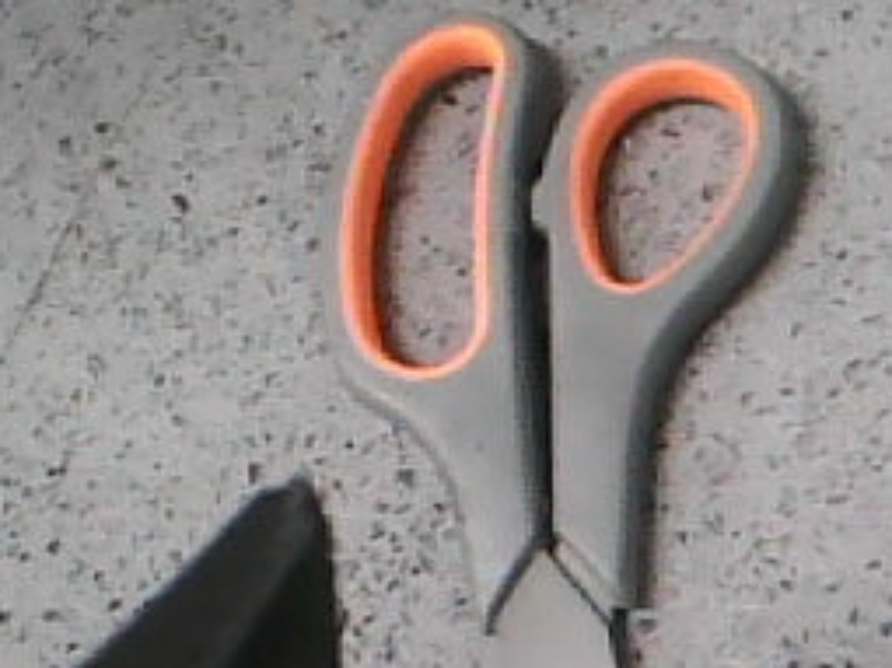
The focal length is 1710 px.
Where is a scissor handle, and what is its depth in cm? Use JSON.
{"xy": [620, 327], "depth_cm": 26.0}
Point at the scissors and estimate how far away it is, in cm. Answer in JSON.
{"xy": [533, 421], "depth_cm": 25.6}
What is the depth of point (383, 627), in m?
0.25
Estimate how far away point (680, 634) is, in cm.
24.3
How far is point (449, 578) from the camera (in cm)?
25.4
